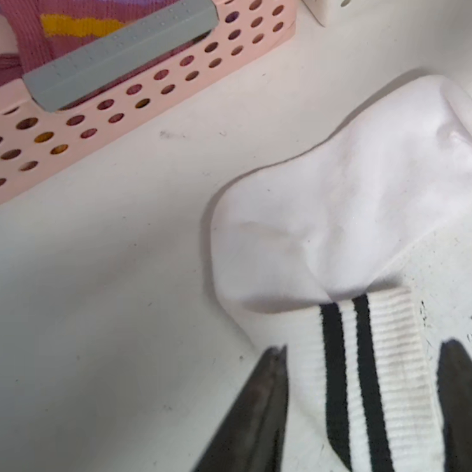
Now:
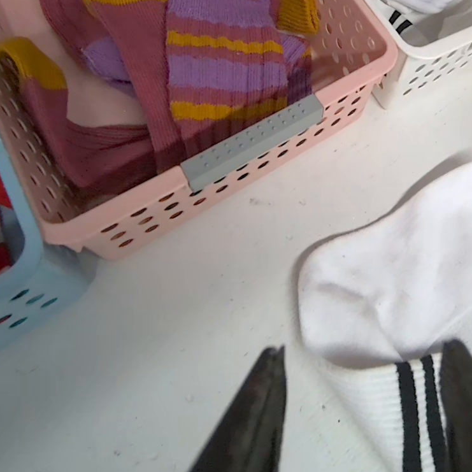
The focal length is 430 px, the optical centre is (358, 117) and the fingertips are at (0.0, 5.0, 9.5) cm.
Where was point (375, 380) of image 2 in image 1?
[294, 324]
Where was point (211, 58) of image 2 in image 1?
out of view
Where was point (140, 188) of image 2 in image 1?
out of view
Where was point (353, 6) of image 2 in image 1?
out of view
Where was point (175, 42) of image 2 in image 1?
out of view
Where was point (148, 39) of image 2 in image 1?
out of view
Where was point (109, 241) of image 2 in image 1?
out of view
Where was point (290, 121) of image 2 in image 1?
[169, 22]
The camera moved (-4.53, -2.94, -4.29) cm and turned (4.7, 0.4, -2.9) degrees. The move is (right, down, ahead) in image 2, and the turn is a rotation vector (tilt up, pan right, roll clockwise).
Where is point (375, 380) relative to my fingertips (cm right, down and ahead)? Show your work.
In image 1: (294, 324)
Lens distortion: small
Without the rotation = (294, 324) rotated by (-4.7, -0.4, 2.9) degrees = (276, 366)
Disparity in x = 276 - 375 = -99 px
Pixels from centre = 276 - 358 = -82 px
Depth = (focal length * move right - pixels from centre * move ahead) / disparity = (430 * (-4.53) - (-82) * (-4.29)) / (-99) = (-1947.9 - 351.78) / (-99) = -2299.68 / (-99) = 23.2 cm
Right of the camera ~ 0.9 cm
Down from the camera ~ 13.3 cm
From the fingertips = (right, down, depth) - fingertips = (0.9, 13.3, 23.2) - (0.0, 5.0, 9.5) = (0.9, 8.3, 13.7) cm
Between the fingers? no
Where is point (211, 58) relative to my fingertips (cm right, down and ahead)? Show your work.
In image 1: out of view, so can't triangulate
Depth ~ 28.7 cm
Right of the camera ~ -9.8 cm
Down from the camera ~ -3.7 cm
From the fingertips = (right, down, depth) - fingertips = (-9.8, -3.7, 28.7) - (0.0, 5.0, 9.5) = (-9.8, -8.7, 19.2) cm
Between the fingers? no
